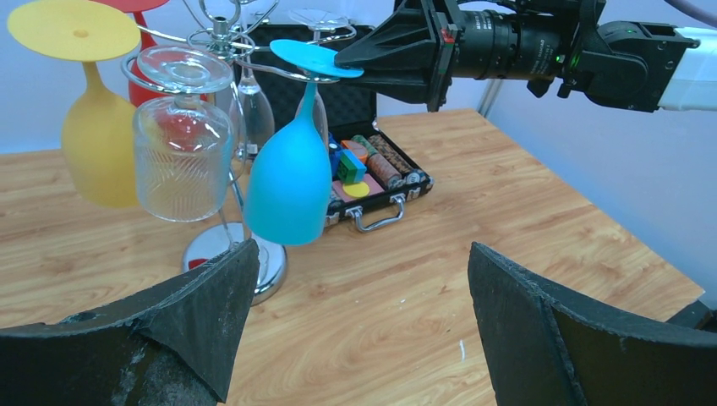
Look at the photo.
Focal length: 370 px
1. Measure the gap from the fingertips to the rack at <221, 35>. I need it in m. Number only.
0.262
